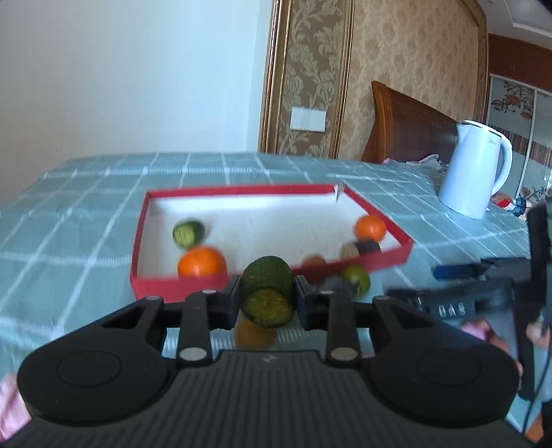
Operator: Given the surface at (144, 37) and the surface at (105, 220), return the one closer to the camera. Reply in plain English.
Robot: Going with the surface at (105, 220).
Operator: what is distance of the surface at (454, 212) to the camera
Reply in plain English.
Robot: Close to 20.1 inches.
Operator: Nearer to camera: the surface at (450, 78), or the surface at (287, 273)? Reply in plain English.
Robot: The surface at (287, 273) is nearer.
Operator: Between the surface at (287, 273) and the surface at (415, 187), how far is it? Reply in plain English.
Robot: Straight line: 25.6 inches.
Operator: Estimate the distance between the camera and the surface at (415, 187). Reply in plain English.
Robot: The depth is 25.2 inches.
Operator: does the camera sit more than 80 inches from the surface at (222, 107)
Reply YES or NO.
Robot: NO
Operator: Could you tell me how far apart the surface at (222, 107) and the surface at (450, 78) really are? Reply in plain English.
Robot: Best guess: 75.0 inches.
Operator: What's the length of the vector from the surface at (144, 37) to the surface at (454, 212)? Reply in plain English.
Robot: Around 41.5 inches.
